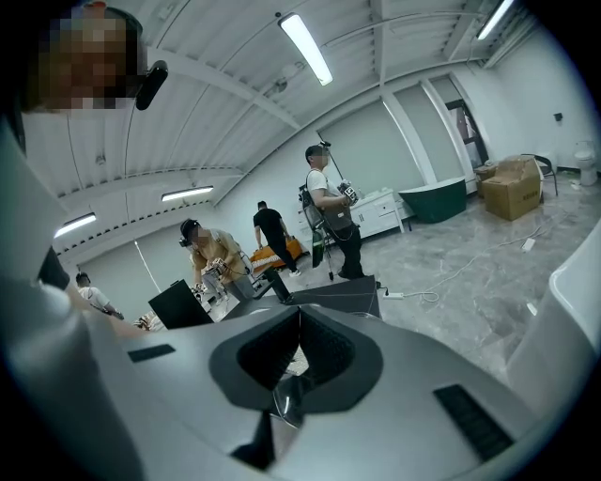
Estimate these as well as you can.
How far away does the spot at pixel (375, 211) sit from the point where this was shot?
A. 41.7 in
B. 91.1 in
B
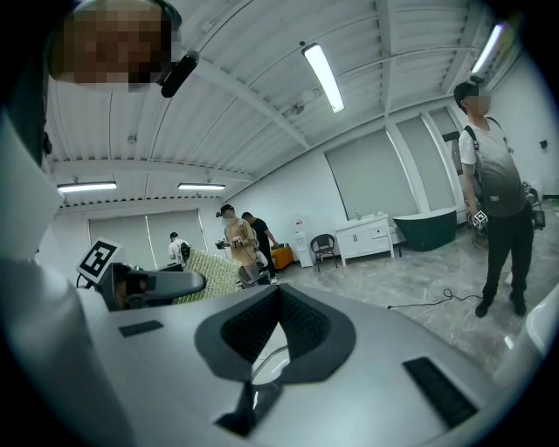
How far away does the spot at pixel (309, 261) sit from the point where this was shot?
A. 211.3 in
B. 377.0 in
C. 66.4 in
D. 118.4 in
D
